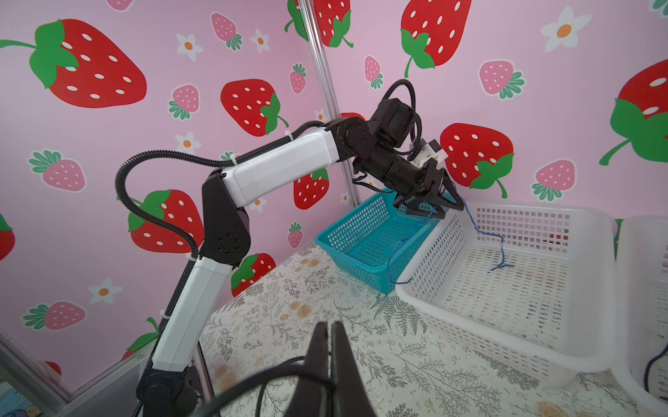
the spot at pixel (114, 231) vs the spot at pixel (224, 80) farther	the spot at pixel (224, 80)
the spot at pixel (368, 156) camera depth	15 inches
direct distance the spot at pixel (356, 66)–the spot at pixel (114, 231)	32 inches
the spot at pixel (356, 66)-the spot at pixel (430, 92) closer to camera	the spot at pixel (430, 92)
